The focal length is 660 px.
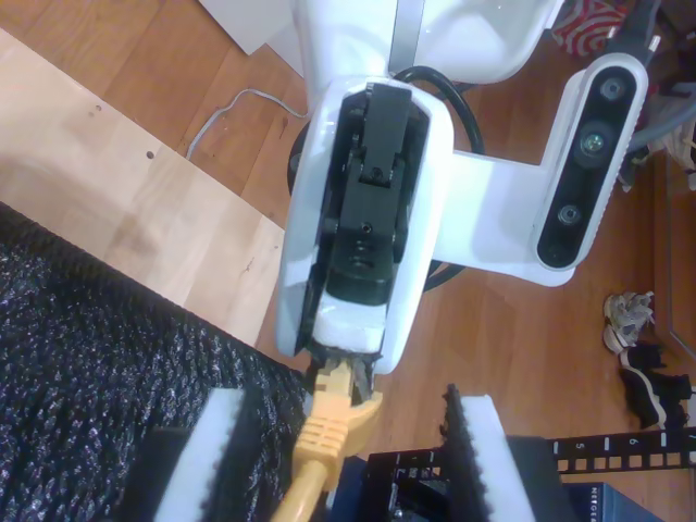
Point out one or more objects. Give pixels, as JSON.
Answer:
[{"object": "yellow boot", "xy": [327, 430]}]

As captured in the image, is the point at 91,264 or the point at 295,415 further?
the point at 295,415

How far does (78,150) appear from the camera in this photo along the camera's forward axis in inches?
24.52

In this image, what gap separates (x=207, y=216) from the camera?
0.704 metres

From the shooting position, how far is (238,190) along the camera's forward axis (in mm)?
1849

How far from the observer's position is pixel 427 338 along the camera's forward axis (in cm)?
217.3

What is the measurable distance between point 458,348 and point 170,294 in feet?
5.667

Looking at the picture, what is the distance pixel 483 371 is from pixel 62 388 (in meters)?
2.012

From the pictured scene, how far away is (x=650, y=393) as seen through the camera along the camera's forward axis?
2982 mm

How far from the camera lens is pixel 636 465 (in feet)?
1.694

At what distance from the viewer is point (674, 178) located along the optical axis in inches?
154.02

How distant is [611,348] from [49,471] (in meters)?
2.936

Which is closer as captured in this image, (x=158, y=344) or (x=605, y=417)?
(x=158, y=344)

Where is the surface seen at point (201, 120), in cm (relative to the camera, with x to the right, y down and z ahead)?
(-42.1, -37.9, 181.6)

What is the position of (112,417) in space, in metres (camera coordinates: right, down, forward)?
(-0.176, 0.115, 0.483)

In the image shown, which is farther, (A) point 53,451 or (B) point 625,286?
(B) point 625,286

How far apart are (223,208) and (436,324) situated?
1582 mm

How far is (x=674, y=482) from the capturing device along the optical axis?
9.897 feet
